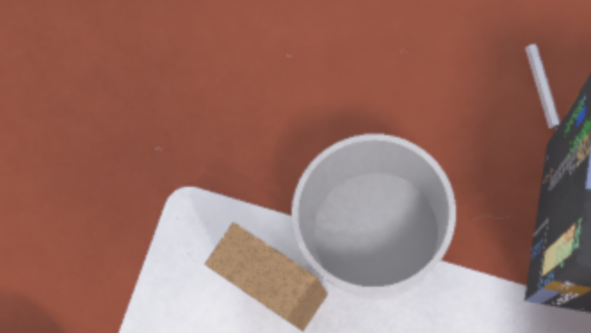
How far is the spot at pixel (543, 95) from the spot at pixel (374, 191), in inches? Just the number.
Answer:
4
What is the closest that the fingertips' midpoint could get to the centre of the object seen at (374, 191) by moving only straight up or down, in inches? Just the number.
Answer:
4
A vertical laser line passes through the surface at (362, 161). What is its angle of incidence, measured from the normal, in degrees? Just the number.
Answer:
86
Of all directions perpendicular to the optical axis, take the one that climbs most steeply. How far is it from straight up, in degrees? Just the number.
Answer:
72
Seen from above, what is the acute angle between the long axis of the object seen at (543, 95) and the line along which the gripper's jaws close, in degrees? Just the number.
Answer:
77
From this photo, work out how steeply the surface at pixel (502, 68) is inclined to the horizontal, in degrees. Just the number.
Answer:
0
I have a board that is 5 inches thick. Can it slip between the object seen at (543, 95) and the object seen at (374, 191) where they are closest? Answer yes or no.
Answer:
No.
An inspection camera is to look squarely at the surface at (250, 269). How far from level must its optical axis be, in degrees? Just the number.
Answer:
90
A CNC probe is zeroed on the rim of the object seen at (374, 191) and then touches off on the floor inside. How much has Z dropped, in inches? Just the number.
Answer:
2
